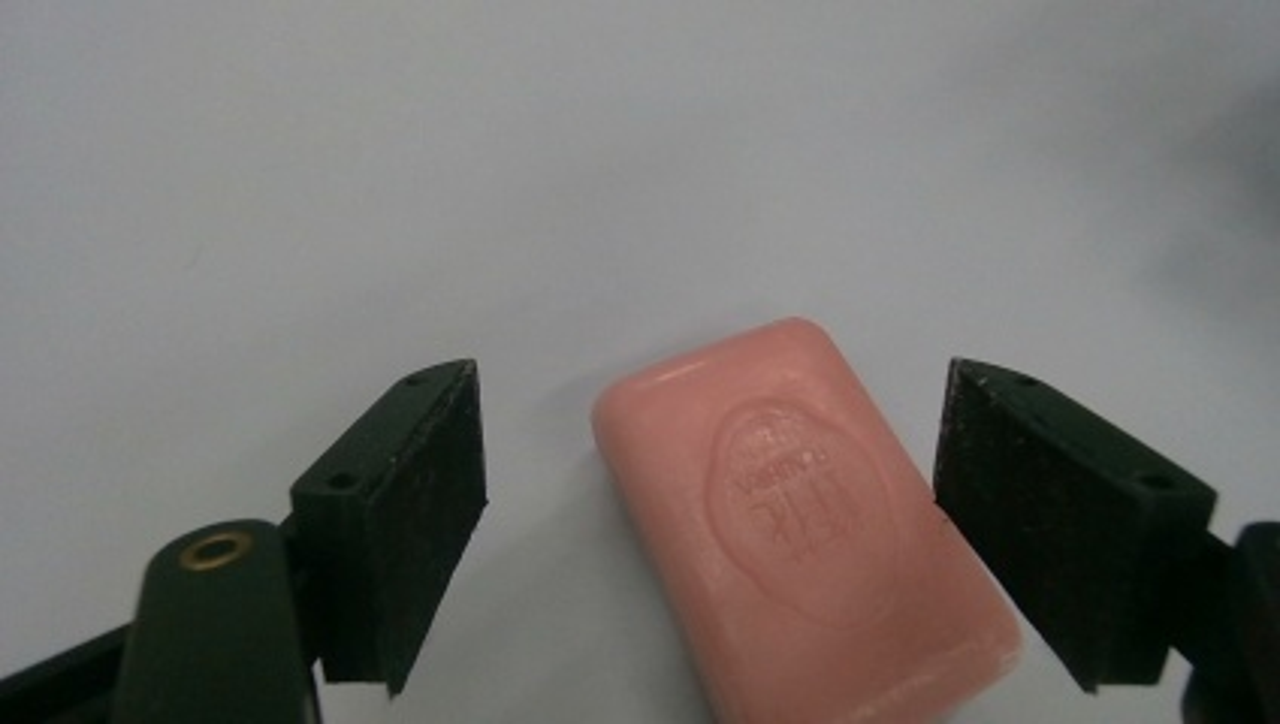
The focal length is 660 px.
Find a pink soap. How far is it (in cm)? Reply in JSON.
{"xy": [846, 619], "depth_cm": 10.6}
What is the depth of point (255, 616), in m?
0.055
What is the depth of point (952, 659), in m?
0.105
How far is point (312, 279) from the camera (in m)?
0.170
